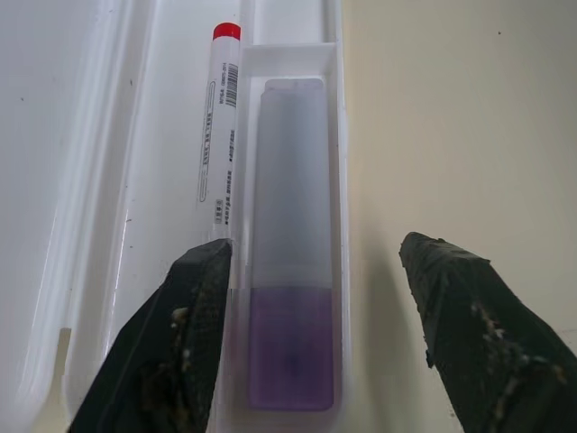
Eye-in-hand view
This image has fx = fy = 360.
Question: Quick one: depth of the spot @ [289, 297]? Use a full sentence.
Answer: The distance between the lens and the spot @ [289, 297] is 11.5 cm.

Question: Could you estimate how far the spot at pixel [233, 335] is from the camera? Use a full sentence.
Answer: The camera sees the spot at pixel [233, 335] at a depth of 11.6 cm.

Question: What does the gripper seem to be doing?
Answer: It seems to be reaching with open jaws toward a narrow compartment that holds a translucent case.

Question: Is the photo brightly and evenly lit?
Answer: No, the lighting is soft and rather dim, with the gripper jaws looking especially dark.

Question: What's the depth of the red marker @ [219, 152] in this frame? Use a full sentence.
Answer: The camera's distance to the red marker @ [219, 152] comes out to 13.2 cm.

Question: Any idea how far the spot @ [289, 297] is from the red marker @ [219, 152]? Use a full sentence.
Answer: The distance of the spot @ [289, 297] from the red marker @ [219, 152] is about 5.9 cm.

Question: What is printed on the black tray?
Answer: The tray is white, not black, and no printing is visible on it.

